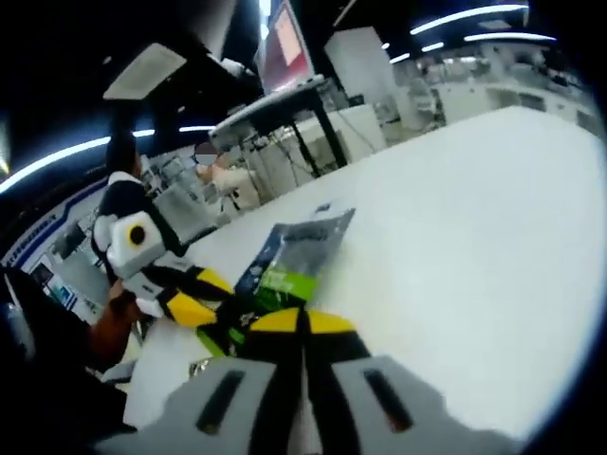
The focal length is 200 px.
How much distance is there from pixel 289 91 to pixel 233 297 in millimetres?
363

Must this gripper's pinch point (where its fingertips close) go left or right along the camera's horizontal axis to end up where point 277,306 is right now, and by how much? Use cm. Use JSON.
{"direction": "left", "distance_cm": 3.0}

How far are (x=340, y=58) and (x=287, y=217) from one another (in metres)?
4.512

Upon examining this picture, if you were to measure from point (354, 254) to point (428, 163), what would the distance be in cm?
19.1

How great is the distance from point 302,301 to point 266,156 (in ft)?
5.365

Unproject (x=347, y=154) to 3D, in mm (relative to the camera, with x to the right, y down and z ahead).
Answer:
(419, -647, 1759)

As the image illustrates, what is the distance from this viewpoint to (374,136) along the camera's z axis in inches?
66.69

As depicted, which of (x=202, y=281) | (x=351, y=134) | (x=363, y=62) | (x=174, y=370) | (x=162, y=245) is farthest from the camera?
(x=363, y=62)

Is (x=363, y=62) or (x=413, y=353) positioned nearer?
(x=413, y=353)

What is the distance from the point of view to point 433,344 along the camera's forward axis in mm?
76

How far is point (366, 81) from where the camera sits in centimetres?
324.5

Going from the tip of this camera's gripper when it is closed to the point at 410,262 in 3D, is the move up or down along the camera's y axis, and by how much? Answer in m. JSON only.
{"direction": "up", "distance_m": 0.027}

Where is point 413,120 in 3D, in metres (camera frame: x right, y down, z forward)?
(1.839, -1.708, 2.601)

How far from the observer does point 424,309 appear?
0.318 ft

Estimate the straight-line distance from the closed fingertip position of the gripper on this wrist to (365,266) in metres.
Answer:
0.048

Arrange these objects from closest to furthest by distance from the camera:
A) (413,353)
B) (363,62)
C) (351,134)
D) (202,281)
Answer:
1. (413,353)
2. (202,281)
3. (351,134)
4. (363,62)

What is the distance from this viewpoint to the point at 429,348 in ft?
0.249

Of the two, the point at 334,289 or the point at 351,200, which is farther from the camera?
the point at 351,200

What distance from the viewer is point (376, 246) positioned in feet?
0.529

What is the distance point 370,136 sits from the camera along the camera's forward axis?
1692 millimetres

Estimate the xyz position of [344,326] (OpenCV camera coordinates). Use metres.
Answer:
(0.023, 0.056, 0.097)

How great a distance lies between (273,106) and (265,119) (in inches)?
3.23

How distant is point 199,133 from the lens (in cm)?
458.0

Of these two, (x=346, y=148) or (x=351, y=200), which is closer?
(x=351, y=200)

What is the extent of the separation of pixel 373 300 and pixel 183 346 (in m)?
0.184

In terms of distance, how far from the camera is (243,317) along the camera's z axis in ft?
0.485

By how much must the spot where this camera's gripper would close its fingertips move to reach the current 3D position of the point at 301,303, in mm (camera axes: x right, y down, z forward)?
(-12, 1, 5)
